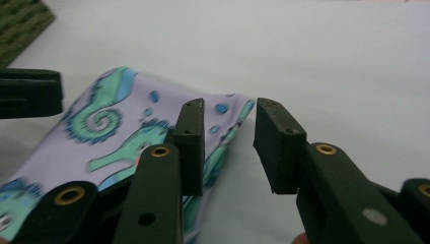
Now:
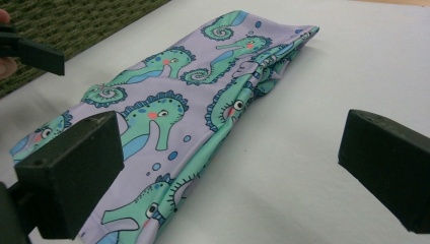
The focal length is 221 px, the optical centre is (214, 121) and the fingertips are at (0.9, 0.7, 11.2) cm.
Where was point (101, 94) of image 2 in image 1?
out of view
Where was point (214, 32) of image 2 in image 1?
[89, 121]
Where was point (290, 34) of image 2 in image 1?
[210, 121]
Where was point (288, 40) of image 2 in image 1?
[206, 146]
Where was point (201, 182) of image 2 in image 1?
out of view
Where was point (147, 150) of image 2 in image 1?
out of view
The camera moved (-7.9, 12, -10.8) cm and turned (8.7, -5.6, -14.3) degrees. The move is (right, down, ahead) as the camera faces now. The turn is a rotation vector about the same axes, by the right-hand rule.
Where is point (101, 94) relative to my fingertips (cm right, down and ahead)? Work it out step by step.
Same point in image 1: out of view, so can't triangulate
Depth by eye ≈ 20.9 cm
Right of the camera = (x − centre x) × depth ÷ focal length = (101 − 214) × 20.9 ÷ 221 = -10.7 cm
Down from the camera = (y − centre y) × depth ÷ focal length = (94 − 121) × 20.9 ÷ 221 = -2.6 cm
Offset = (right, down, depth) − fingertips = (-10.7, -2.6, 20.9) − (0.9, 0.7, 11.2) = (-11.6, -3.3, 9.7) cm
Between the fingers? no
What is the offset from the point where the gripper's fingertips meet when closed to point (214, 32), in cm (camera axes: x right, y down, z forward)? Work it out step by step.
Same point in image 1: (89, 121)
Lens distortion: small
Corrected for the turn = (89, 121) rotated by (-8.7, 5.6, 14.3) degrees = (115, 127)
Disparity in x = 115 − 214 = -99 px
Pixels from centre = 115 − 214 = -99 px
Depth = (focal length × move right − pixels from centre × move ahead) ÷ disparity = (221 × (-7.9) − (-99) × (-10.8)) ÷ (-99) = (-1745.9 − 1069.2) ÷ (-99) = -2815.1 ÷ (-99) = 28.4 cm
Right of the camera = (x − centre x) × depth ÷ focal length = (214 − 214) × 28.4 ÷ 221 = 0.0 cm
Down from the camera = (y − centre y) × depth ÷ focal length = (32 − 121) × 28.4 ÷ 221 = -11.4 cm
Offset = (right, down, depth) − fingertips = (0.0, -11.4, 28.4) − (0.9, 0.7, 11.2) = (-0.9, -12.1, 17.2) cm
Between the fingers? no
